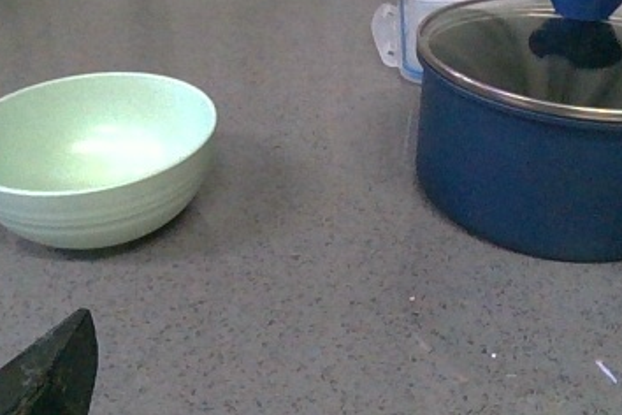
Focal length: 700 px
Tell me the sideways distance I'd have to cover to line up with the green bowl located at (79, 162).
left 15.2 centimeters
What's the along-axis gap between the gripper tips and the green bowl?
29.6 centimeters
